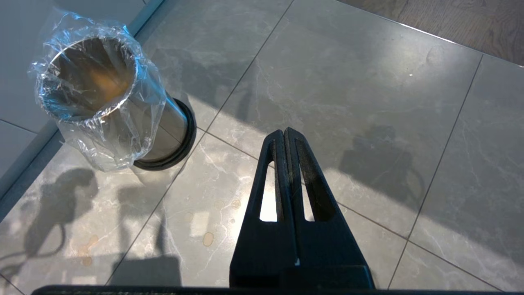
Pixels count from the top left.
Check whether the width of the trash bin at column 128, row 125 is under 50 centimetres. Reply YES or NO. YES.
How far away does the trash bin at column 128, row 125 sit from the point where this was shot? 51.0 centimetres.
